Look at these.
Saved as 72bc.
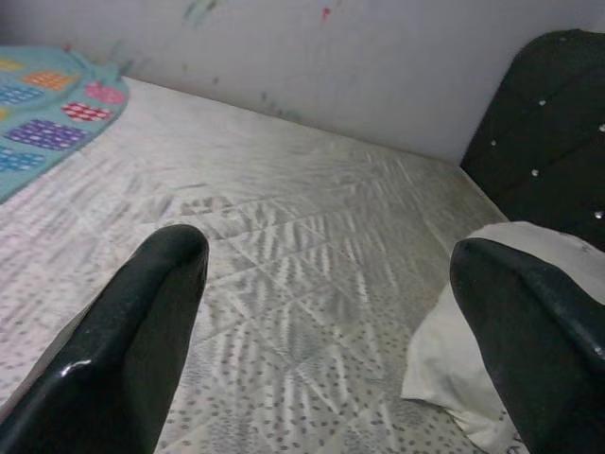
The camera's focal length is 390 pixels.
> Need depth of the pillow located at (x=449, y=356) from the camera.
0.532 metres
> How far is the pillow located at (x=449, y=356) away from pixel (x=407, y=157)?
1.081 metres
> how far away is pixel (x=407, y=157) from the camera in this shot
1.494 metres
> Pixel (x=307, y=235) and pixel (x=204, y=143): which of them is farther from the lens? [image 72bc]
Pixel (x=204, y=143)
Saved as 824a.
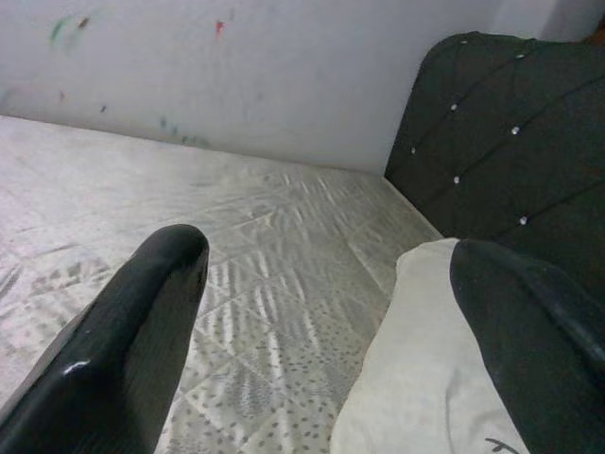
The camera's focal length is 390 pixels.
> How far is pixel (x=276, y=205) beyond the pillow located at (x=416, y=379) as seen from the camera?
0.616 metres
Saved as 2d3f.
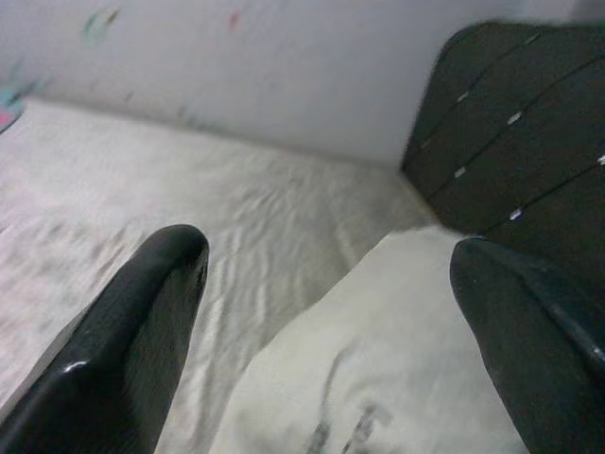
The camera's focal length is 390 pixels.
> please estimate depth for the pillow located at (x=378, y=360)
0.423 metres
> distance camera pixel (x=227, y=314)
0.638 metres
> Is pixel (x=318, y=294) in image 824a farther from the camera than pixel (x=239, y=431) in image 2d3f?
Yes
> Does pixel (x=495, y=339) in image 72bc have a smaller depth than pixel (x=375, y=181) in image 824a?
Yes
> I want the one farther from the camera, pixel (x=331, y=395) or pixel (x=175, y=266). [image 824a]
Pixel (x=331, y=395)
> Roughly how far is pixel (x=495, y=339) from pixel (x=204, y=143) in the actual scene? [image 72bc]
1.075 metres
